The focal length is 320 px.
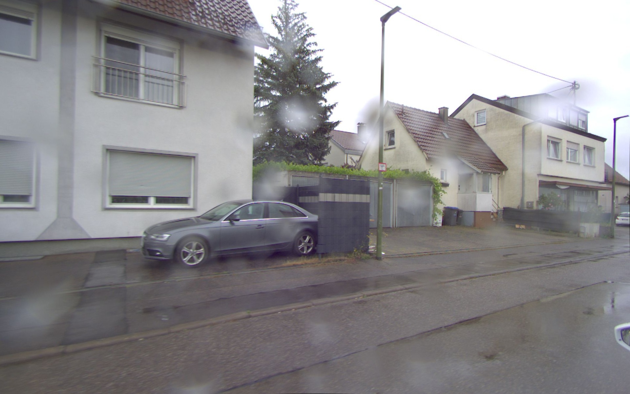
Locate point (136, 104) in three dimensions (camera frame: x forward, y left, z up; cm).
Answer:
(862, 484, 242)

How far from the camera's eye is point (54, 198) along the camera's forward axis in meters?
7.77

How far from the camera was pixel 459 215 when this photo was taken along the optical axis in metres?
19.5

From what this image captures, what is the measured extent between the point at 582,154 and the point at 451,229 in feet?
57.6

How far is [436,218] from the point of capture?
1787 cm

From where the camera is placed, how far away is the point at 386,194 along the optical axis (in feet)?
52.5

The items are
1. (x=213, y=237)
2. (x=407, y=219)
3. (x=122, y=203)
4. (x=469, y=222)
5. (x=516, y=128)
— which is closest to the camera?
(x=213, y=237)

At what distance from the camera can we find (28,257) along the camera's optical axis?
24.7 feet

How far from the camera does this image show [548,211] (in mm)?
17712

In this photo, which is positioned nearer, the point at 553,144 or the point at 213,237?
the point at 213,237

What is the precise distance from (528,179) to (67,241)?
934 inches

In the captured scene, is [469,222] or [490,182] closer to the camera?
[469,222]

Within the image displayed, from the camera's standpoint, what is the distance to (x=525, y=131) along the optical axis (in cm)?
2101

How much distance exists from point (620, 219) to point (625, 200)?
10178 millimetres

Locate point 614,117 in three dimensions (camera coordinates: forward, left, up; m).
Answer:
(17.28, -15.87, 4.23)

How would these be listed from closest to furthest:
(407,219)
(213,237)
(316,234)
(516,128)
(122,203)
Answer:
(213,237) → (316,234) → (122,203) → (407,219) → (516,128)

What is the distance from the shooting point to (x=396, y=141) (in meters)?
20.1

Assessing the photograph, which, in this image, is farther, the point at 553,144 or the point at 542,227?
the point at 553,144

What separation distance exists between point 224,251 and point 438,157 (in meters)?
15.2

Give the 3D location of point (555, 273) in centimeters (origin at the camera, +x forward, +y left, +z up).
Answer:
(723, -533, -160)

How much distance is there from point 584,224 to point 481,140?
850cm

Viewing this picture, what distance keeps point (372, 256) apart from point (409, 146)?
1250 cm

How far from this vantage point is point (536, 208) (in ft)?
60.9
